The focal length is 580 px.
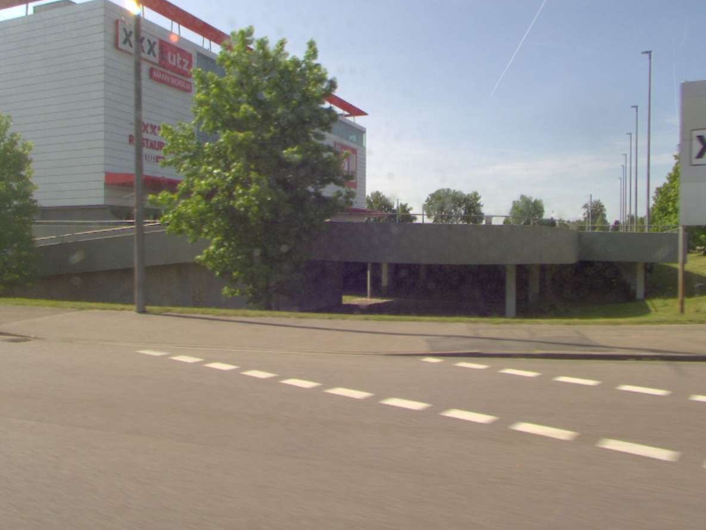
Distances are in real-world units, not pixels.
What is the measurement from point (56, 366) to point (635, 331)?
914 cm

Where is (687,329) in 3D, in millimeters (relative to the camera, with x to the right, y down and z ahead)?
(5694, 1065, 10107)

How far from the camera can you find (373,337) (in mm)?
9903

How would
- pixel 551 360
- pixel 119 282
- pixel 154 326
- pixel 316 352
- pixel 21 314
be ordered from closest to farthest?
1. pixel 551 360
2. pixel 316 352
3. pixel 154 326
4. pixel 21 314
5. pixel 119 282

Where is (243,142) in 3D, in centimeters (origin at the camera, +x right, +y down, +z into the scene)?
(-285, -307, 1507)

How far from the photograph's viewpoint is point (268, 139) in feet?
53.2

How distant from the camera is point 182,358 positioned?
27.2 feet

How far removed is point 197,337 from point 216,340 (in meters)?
0.43

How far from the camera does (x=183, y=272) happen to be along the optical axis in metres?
23.1

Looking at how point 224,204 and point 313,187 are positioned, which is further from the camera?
point 313,187

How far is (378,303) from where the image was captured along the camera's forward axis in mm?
27546

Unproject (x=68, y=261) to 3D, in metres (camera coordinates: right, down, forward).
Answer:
(-12.02, -0.15, 24.47)

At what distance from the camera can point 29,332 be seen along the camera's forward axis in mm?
10492

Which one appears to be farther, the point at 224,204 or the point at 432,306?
the point at 432,306

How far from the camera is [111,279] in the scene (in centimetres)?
2463

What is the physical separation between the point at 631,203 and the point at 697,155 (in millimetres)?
58681

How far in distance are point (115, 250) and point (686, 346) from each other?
2069cm

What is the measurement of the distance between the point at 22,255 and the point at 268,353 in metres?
19.5

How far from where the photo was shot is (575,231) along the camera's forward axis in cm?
2442

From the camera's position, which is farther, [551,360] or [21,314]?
[21,314]

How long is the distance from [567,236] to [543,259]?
2.02 metres

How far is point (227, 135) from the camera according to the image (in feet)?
48.6

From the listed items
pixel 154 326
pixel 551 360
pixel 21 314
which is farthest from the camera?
pixel 21 314
